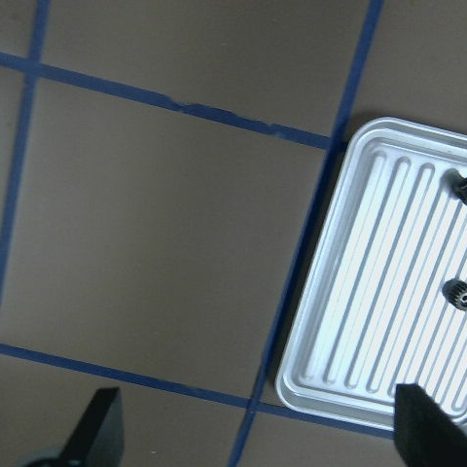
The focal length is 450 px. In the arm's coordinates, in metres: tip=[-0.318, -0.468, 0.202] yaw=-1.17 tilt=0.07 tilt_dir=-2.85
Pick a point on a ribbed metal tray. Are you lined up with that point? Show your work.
Ribbed metal tray: pixel (377, 325)
Going straight down, the gripper lands at: (238, 255)
Error right in the image ≈ 0.118 m
Error up in the image ≈ -0.064 m
Image right, in the arm's axes = (cos(yaw), sin(yaw)) = (cos(-1.17), sin(-1.17)) = (0.390, -0.921)
Image up, in the arm's axes = (-sin(yaw), cos(yaw)) = (0.921, 0.390)
Move = error right × image right + error up × image up = 0.118 × (0.390, -0.921) + (-0.064) × (0.921, 0.390) = (-0.013, -0.134) m
Goal = tip + move = (-0.318, -0.468) + (-0.013, -0.134) = (-0.331, -0.602) m
Distance to move = √((-0.013)² + (-0.134)²) = 0.135 m
Lined up (within 0.02 m)? 0.135 ≥ 0.02, so no
